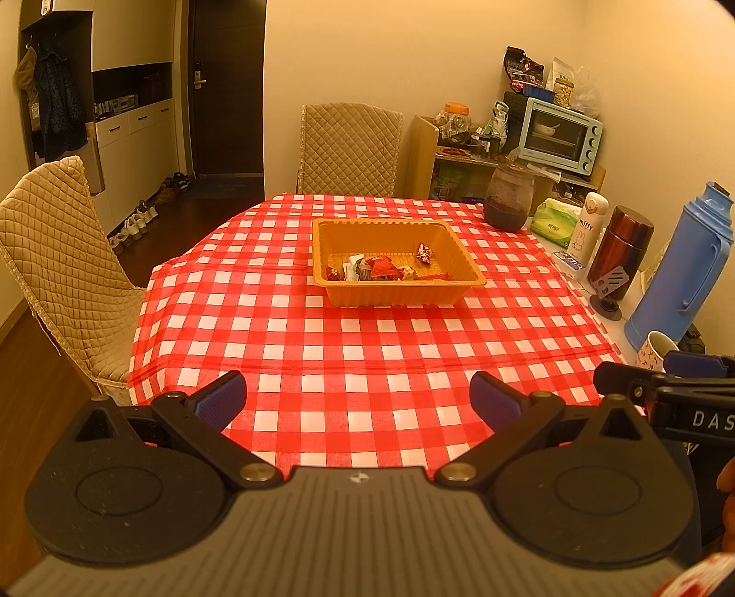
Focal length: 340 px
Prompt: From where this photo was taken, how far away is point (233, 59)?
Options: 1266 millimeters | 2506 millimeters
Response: 2506 millimeters

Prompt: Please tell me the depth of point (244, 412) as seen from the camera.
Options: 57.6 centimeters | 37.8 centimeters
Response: 37.8 centimeters

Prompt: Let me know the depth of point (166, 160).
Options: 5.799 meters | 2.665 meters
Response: 2.665 meters

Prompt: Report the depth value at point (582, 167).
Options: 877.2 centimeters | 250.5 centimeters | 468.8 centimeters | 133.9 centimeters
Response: 133.9 centimeters

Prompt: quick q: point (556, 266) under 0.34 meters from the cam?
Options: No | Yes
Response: No

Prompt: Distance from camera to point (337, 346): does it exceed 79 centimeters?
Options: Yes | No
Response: No

